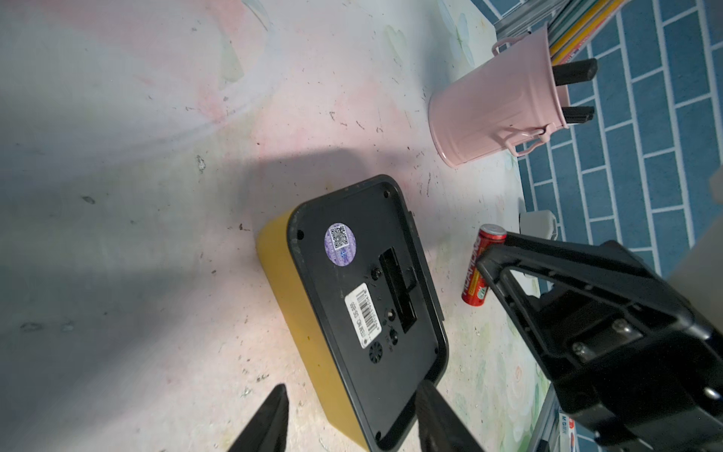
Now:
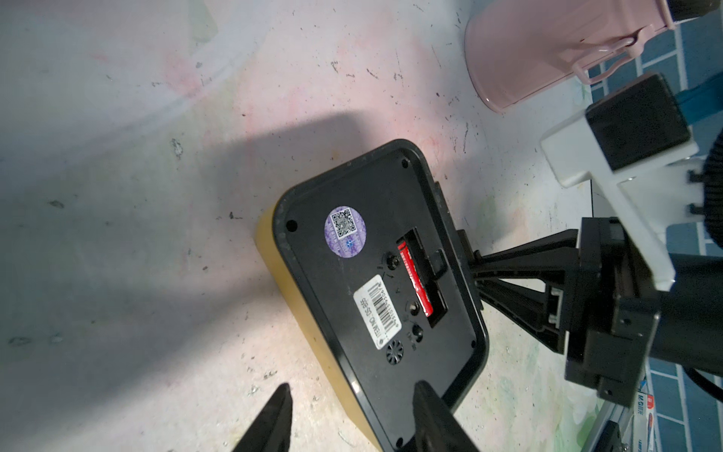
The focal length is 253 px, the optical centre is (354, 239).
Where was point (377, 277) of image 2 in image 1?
[363, 285]
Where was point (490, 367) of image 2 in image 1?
[447, 383]
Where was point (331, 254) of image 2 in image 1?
[329, 262]
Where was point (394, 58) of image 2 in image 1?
[376, 115]
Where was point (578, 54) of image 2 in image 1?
[509, 134]
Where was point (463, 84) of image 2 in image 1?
[426, 141]
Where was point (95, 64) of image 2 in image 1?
[141, 86]
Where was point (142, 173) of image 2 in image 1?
[168, 181]
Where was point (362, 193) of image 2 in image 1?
[353, 214]
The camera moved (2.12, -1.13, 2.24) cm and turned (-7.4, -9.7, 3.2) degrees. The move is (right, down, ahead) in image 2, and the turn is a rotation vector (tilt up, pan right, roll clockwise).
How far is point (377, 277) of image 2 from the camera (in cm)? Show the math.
Same point in image 1: (363, 285)
Lens distortion: small
Corrected for the turn = (363, 285) rotated by (7.4, 9.7, -3.2) degrees = (408, 251)
Shift in x = 408 - 377 = 31 px
Pixels from centre = 408 - 354 = 54 px
Depth = (focal length * move right - pixels from centre * move ahead) / shift = (253 * 2.12 - 54 * 2.24) / 31 = (536.36 - 120.96) / 31 = 415.4 / 31 = 13.4 cm
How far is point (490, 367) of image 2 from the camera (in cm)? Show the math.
Same point in image 1: (447, 383)
Lens distortion: small, but non-square pixels can throw off triangulation
Depth ≈ 23.5 cm
